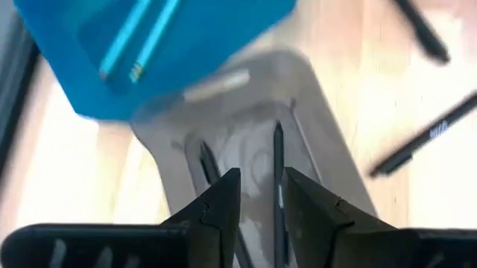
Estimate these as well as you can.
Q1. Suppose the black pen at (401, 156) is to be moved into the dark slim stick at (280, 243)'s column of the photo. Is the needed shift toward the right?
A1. no

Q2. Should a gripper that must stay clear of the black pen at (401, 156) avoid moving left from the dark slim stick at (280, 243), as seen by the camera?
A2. no

